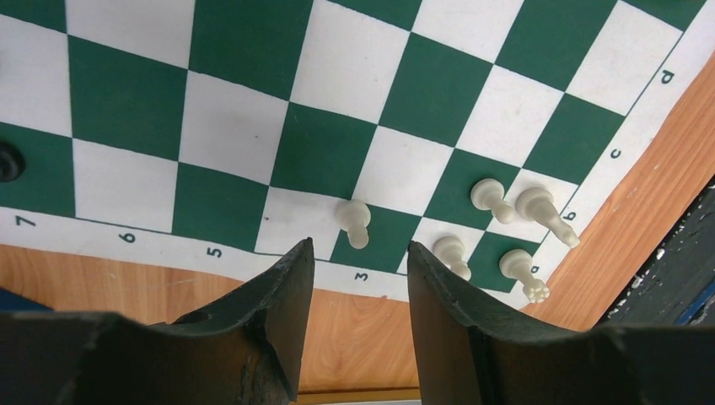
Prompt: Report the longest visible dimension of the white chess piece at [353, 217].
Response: 21 millimeters

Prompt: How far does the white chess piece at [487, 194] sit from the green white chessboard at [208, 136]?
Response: 123 millimeters

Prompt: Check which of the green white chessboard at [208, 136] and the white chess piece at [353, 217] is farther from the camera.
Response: the white chess piece

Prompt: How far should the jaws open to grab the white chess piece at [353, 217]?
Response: 14 millimeters

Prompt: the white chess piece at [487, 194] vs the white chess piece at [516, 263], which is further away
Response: the white chess piece at [516, 263]

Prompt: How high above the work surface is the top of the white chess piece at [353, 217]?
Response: 15 millimeters

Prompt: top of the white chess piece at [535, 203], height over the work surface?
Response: 32 millimeters

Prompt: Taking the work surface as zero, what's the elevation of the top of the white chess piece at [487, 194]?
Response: 24 millimeters

